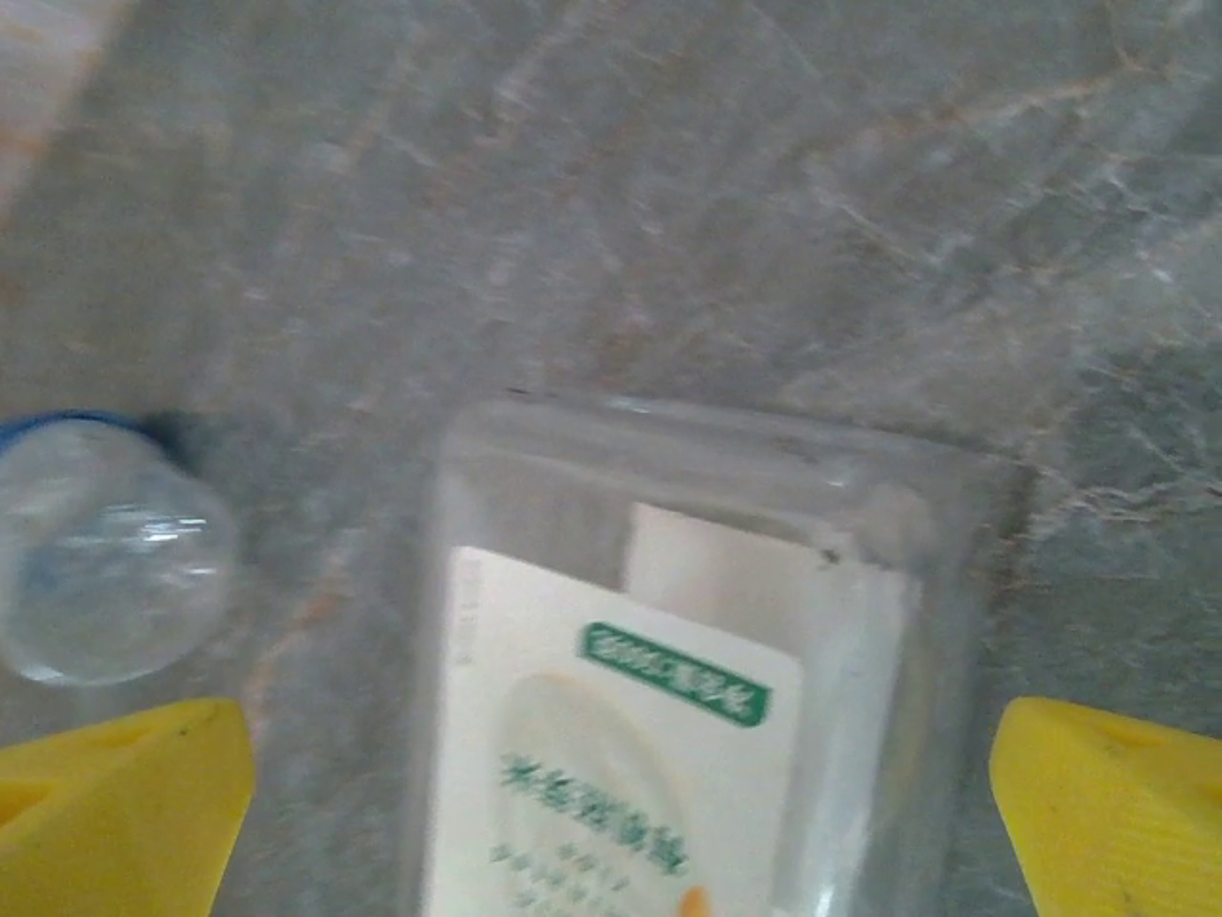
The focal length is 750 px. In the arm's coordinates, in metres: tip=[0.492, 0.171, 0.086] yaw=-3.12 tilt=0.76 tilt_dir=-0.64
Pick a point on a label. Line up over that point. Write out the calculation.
Label: at (617, 753)
Spot straight below the gripper: (664, 710)
Offset right in the image ≈ -0.007 m
Offset up in the image ≈ -0.008 m
Image right, in the arm's axes = (cos(yaw), sin(yaw)) = (cos(-3.12), sin(-3.12)) = (-1.000, -0.022)
Image up, in the arm's axes = (-sin(yaw), cos(yaw)) = (0.022, -1.000)
Move = offset right · image right + offset up · image up = -0.007 · (-1.000, -0.022) + (-0.008) · (0.022, -1.000) = (0.007, 0.008) m
Goal = tip + move = (0.492, 0.171) + (0.007, 0.008) = (0.499, 0.179) m
Distance to move = √(0.007² + 0.008²) = 0.011 m
Lined up already (within 0.02 m)? 0.011 < 0.02, so yes
